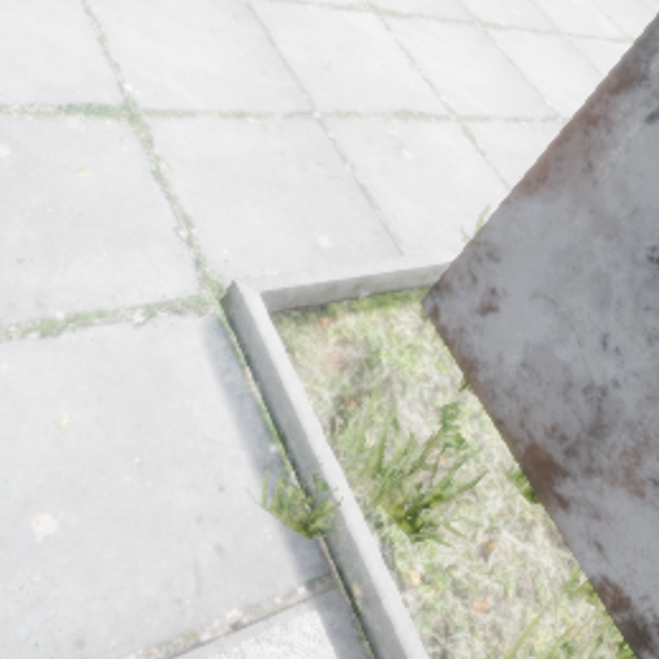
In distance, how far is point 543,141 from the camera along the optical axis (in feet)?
16.0

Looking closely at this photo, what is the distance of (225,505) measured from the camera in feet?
8.55

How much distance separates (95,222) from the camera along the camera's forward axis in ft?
9.75

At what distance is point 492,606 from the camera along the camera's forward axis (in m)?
2.84

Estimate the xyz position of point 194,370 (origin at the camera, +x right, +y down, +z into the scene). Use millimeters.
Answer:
(-450, 111, 2818)

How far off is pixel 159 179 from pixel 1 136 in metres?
0.62

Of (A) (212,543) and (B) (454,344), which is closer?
(B) (454,344)

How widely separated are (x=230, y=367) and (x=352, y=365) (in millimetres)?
496

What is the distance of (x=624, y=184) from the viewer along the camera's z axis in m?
1.24

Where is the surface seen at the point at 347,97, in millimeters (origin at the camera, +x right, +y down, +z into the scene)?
(96, -1246, 4208)

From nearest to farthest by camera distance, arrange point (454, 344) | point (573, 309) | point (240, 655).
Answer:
point (573, 309), point (454, 344), point (240, 655)

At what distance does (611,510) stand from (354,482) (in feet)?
5.06

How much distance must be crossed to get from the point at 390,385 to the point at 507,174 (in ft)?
6.03

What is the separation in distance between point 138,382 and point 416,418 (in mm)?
1035

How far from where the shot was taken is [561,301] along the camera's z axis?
1.38m

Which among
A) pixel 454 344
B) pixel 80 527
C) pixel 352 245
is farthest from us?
pixel 352 245

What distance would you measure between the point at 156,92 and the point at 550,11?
13.6 feet

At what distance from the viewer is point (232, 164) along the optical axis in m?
3.49

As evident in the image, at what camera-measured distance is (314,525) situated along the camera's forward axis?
2.60 metres

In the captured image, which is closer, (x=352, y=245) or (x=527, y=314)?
(x=527, y=314)

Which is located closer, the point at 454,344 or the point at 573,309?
the point at 573,309

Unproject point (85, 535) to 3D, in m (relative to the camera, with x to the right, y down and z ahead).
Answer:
(-0.66, 0.52, 2.37)

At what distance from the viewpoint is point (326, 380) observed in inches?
120
